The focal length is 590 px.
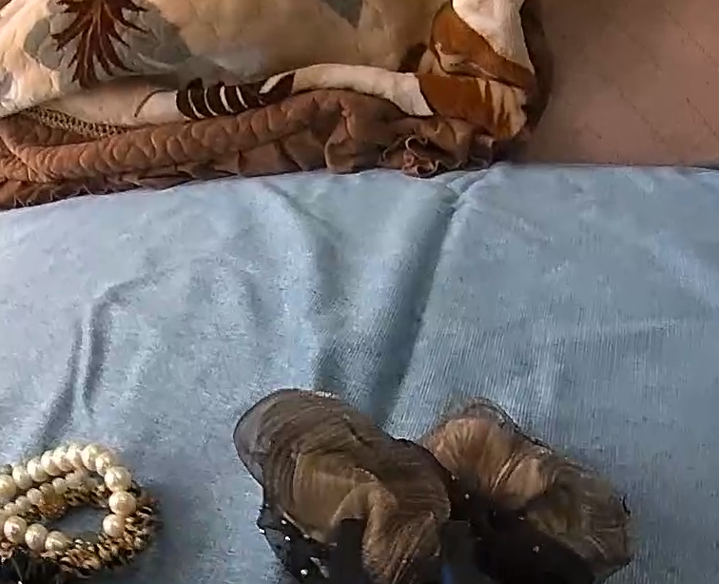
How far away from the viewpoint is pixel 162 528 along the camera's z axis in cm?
18.3

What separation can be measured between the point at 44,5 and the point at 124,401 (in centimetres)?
33.3

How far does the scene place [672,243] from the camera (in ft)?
0.90

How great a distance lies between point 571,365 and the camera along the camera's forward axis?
0.707 ft

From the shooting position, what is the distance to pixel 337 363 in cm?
22.6

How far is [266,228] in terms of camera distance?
335 millimetres

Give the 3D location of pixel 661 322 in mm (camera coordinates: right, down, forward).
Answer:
(129, 10, 227)

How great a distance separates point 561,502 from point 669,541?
0.224ft

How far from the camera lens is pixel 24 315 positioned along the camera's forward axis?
0.31 meters

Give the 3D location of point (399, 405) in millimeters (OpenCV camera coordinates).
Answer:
(15, 42, 212)

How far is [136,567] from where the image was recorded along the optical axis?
0.17 meters

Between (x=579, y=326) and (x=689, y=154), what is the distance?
22.4 centimetres

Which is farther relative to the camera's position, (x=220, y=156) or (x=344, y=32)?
(x=220, y=156)

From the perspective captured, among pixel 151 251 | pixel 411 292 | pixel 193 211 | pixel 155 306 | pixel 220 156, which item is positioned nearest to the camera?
pixel 411 292

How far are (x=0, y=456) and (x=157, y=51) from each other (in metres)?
0.27

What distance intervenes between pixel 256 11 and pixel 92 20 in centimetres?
12.2

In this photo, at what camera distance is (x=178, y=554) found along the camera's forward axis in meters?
0.17

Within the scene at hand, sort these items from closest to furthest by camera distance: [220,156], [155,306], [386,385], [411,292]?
[386,385]
[411,292]
[155,306]
[220,156]

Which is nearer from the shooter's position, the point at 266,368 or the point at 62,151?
the point at 266,368

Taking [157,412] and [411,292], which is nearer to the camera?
[157,412]

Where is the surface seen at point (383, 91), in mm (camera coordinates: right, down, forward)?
(15, -134, 374)

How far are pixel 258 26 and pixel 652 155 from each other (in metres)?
0.28

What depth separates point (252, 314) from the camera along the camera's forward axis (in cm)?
27.0
